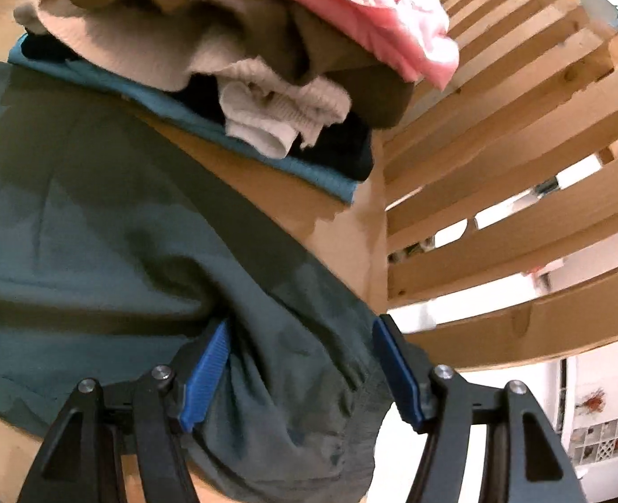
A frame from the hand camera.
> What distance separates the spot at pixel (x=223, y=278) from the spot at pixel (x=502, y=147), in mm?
Roughly 161 millimeters.
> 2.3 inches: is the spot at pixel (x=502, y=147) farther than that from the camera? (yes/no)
Yes
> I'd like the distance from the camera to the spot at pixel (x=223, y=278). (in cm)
Approximately 10.4 centimeters.
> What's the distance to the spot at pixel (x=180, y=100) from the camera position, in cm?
11.1 centimeters.
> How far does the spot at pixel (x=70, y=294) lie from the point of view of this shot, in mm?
Around 73 millimeters.
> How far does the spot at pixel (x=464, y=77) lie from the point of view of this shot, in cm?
14.9 centimeters from the camera.
